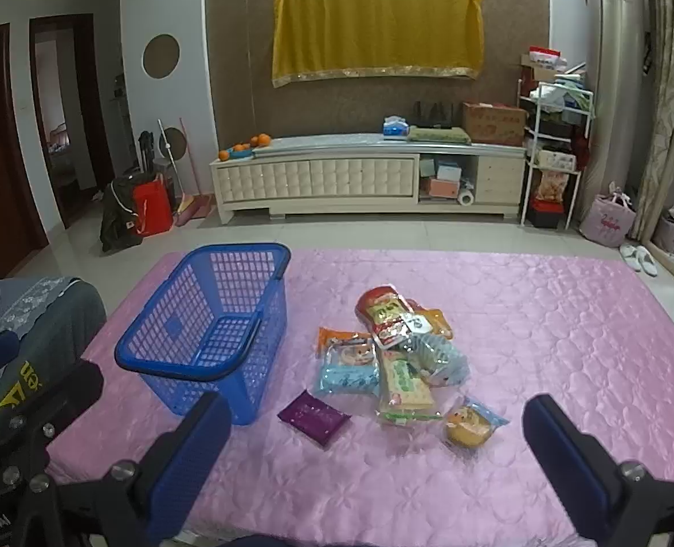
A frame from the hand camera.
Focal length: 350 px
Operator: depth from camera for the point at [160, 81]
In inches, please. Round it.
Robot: Approximately 72 in.
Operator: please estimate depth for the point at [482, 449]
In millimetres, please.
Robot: Approximately 342 mm.
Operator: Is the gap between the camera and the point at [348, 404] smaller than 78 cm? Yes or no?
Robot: Yes.
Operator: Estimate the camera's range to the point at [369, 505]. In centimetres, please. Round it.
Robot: Approximately 30 cm.
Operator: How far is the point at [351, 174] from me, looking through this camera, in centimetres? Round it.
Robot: Approximately 177 cm.
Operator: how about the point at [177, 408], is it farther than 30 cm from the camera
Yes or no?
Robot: Yes.
